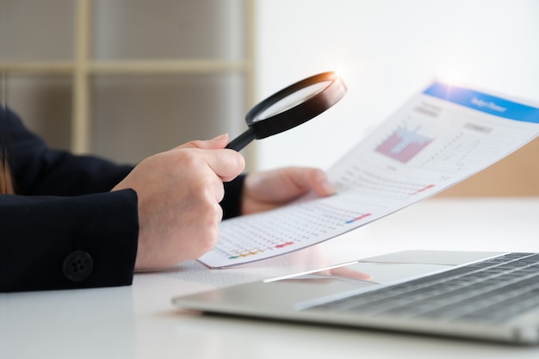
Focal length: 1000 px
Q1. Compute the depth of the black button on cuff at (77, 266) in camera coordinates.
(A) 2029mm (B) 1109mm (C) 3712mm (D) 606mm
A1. (D)

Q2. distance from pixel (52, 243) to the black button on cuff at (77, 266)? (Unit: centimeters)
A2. 2.1cm

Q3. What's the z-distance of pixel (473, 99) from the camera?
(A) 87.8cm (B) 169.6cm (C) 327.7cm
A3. (A)

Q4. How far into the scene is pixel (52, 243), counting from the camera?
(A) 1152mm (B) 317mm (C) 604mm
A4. (C)

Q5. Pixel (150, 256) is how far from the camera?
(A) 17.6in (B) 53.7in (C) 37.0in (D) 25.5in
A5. (D)

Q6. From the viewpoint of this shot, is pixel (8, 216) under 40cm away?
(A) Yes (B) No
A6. (B)

